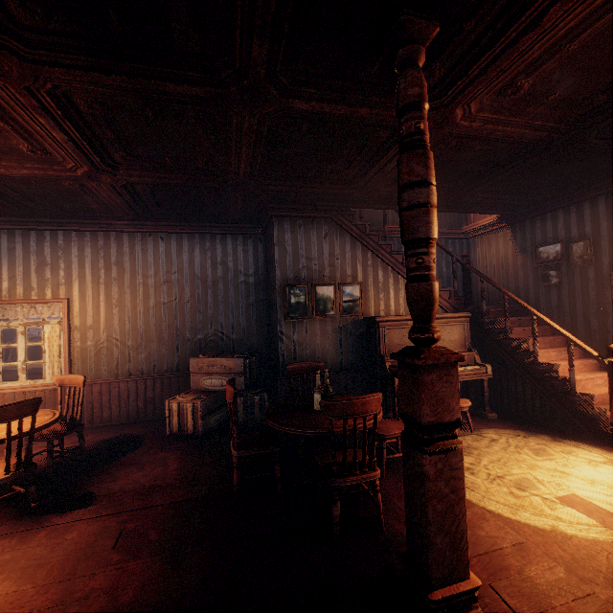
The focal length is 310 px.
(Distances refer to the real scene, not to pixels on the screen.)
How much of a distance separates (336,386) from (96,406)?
460 cm

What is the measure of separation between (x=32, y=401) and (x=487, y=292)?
8646mm

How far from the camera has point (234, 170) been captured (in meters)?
4.18

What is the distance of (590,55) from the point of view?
8.14 feet

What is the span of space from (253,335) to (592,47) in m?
6.07

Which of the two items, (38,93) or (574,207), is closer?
(38,93)

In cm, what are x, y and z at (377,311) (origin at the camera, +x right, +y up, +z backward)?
(140, -10, -602)

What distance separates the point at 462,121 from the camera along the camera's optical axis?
3287 mm

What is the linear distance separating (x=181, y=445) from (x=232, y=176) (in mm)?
4101

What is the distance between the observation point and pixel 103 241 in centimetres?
602

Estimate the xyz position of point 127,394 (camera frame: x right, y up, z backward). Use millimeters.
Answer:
(-3492, -1713, -5992)

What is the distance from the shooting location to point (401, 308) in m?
6.15

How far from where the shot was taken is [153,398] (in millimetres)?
6105

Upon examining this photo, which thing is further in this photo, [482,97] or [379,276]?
[379,276]

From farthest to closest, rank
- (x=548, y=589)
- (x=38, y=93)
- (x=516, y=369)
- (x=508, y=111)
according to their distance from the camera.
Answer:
1. (x=516, y=369)
2. (x=508, y=111)
3. (x=38, y=93)
4. (x=548, y=589)

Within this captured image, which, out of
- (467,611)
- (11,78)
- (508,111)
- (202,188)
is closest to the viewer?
(467,611)

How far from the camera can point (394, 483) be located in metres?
3.48

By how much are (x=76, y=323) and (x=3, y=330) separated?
46900mm

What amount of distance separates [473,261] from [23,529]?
9.29 meters

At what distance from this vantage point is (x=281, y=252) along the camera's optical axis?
5.59 m

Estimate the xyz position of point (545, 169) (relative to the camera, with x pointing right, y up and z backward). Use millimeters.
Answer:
(3548, 2041, -4551)

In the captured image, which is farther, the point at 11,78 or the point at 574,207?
the point at 574,207

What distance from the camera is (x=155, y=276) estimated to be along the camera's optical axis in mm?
6227
